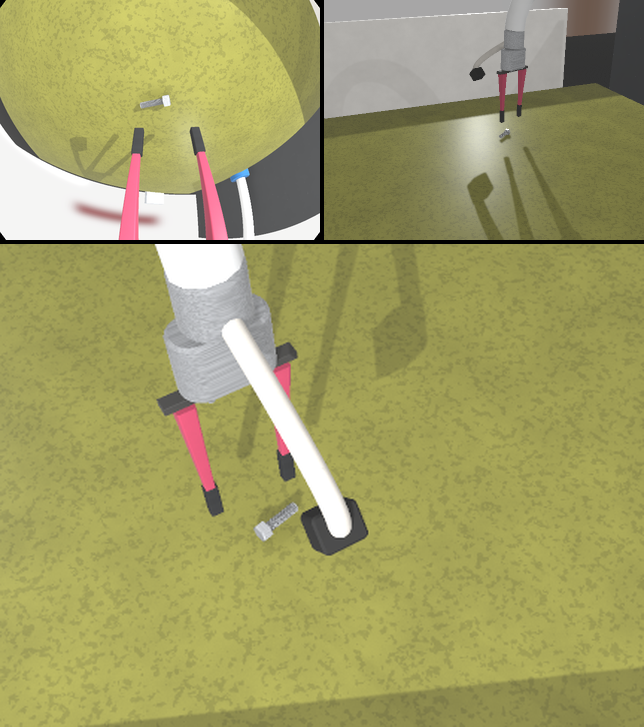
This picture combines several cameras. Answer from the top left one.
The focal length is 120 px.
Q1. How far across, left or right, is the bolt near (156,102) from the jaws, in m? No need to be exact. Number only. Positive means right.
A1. -0.01

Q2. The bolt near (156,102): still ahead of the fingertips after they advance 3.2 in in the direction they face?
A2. Nope.

